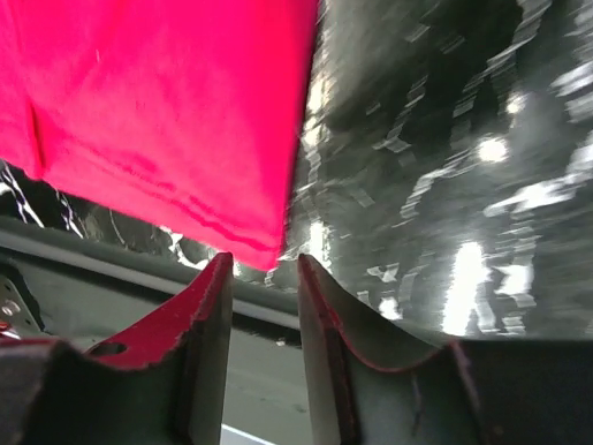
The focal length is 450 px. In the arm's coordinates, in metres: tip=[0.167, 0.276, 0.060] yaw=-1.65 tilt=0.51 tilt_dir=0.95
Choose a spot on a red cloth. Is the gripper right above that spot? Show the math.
Red cloth: pixel (122, 60)
Going straight down, the gripper lands at: (317, 189)
Error right in the picture ~ -0.084 m
Error up in the picture ~ 0.046 m
Picture right, in the arm's axes = (cos(yaw), sin(yaw)) = (cos(-1.65), sin(-1.65)) = (-0.079, -0.997)
Picture up, in the arm's axes = (-sin(yaw), cos(yaw)) = (0.997, -0.079)
Move = error right * picture right + error up * picture up = -0.084 * (-0.079, -0.997) + 0.046 * (0.997, -0.079) = (0.052, 0.080) m
Target = tip + move = (0.167, 0.276) + (0.052, 0.080) = (0.219, 0.356) m
Length of the move = sqrt(0.052**2 + 0.080**2) = 0.095 m
Lined up (within 0.02 m)? 0.095 >= 0.02, so no
